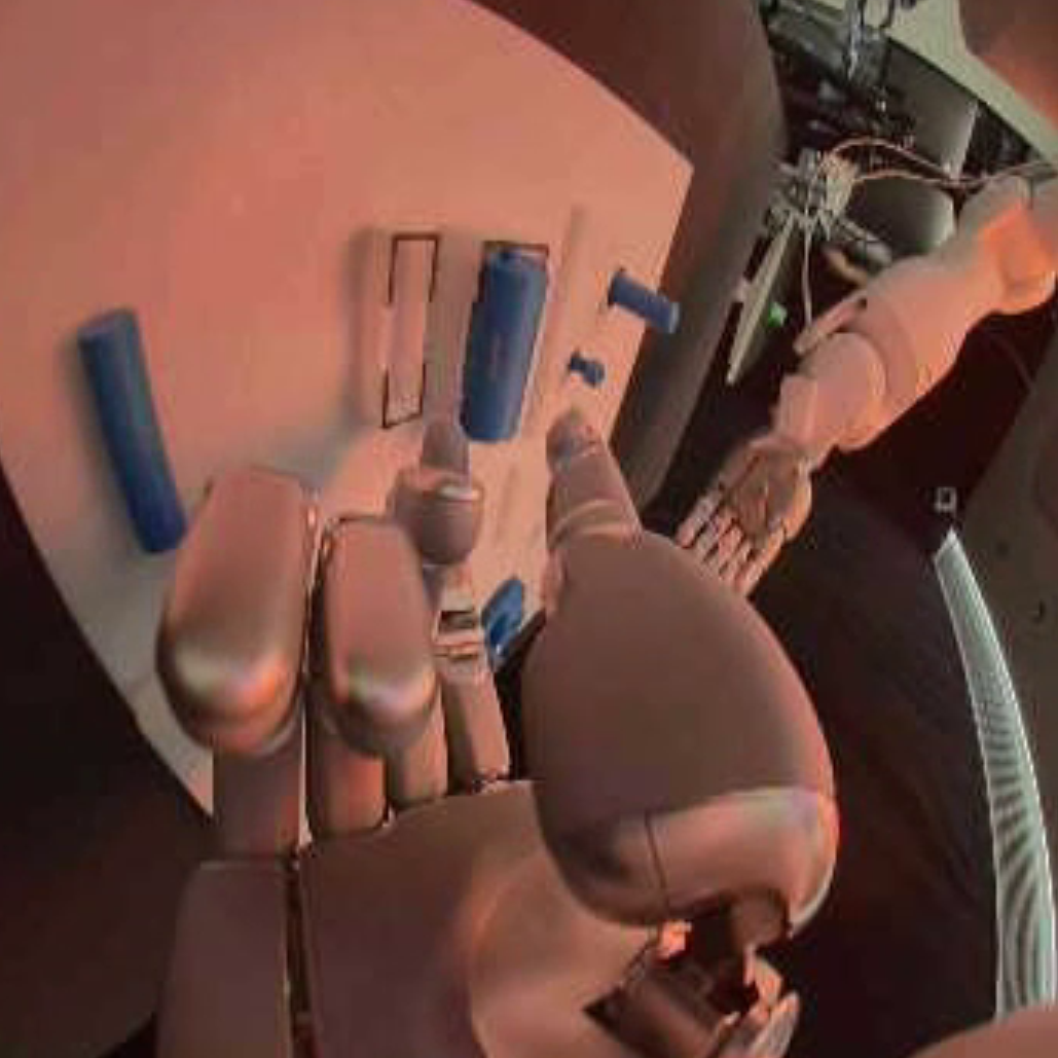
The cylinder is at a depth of 14.9 cm.
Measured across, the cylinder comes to 2.5 cm.
